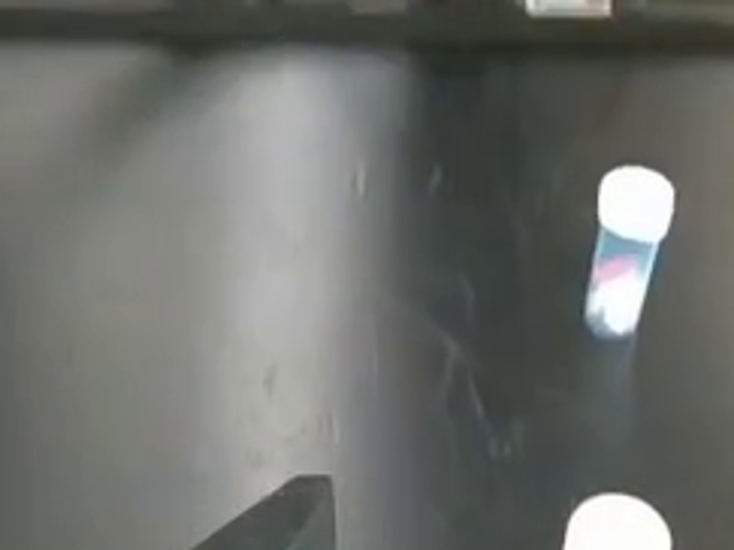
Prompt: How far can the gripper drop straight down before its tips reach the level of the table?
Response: 18.0 cm

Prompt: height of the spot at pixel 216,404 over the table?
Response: 0.0 cm

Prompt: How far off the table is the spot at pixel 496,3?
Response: 1.7 cm

